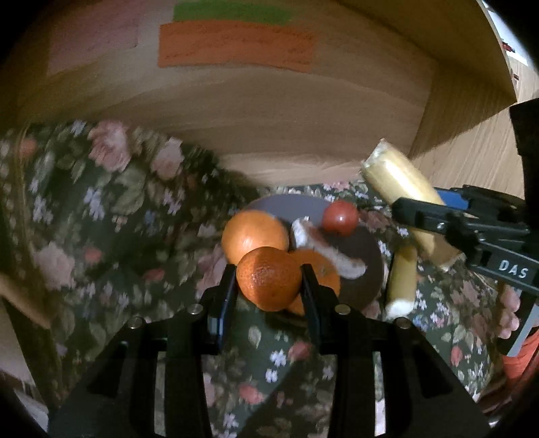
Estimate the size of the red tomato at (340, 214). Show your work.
Physical span ≈ 4.2 cm
Endpoints: (337, 233), (344, 200)
Span in pixels = √((344 − 337)² + (233 − 200)²) = 34 px
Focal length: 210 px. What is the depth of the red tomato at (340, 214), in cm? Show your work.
Distance = focal length × physical span / span in pixels = 210 × 4.2 / 34 = 25.9 cm
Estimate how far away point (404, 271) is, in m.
0.208
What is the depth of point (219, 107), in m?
0.242
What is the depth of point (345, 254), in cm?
25.1
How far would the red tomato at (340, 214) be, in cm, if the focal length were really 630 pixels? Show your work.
Distance = focal length × physical span / span in pixels = 630 × 4.2 / 34 = 77.8 cm
